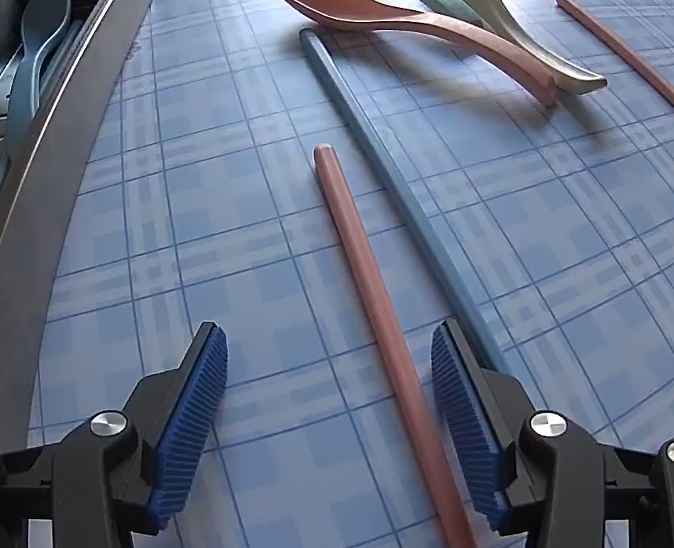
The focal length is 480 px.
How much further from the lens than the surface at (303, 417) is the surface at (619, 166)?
Approximately 47 mm.
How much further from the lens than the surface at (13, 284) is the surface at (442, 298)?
Approximately 31 mm.
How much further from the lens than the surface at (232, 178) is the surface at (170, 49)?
Approximately 43 mm.
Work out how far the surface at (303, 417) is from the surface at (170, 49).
Approximately 182 mm.
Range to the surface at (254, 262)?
Approximately 146 mm.
